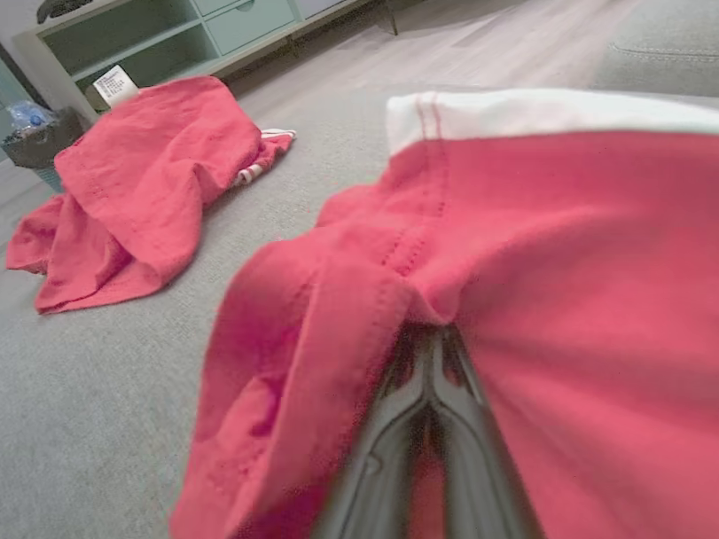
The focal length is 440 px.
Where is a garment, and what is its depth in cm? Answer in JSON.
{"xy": [176, 148], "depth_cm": 32.2}
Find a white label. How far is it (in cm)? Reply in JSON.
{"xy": [117, 88], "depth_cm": 34.6}
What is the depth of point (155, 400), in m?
0.189
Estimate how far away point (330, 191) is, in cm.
27.3
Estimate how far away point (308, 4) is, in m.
2.006
